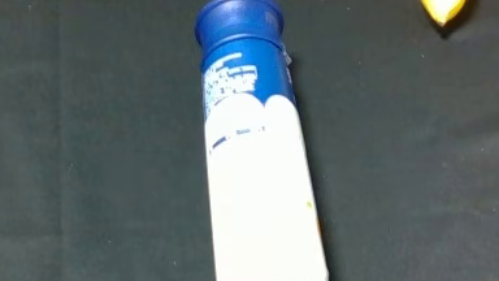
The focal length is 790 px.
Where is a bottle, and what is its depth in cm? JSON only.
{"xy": [269, 256], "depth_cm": 34.8}
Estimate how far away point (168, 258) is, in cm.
38.9
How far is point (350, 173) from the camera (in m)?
0.419
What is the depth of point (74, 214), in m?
0.401
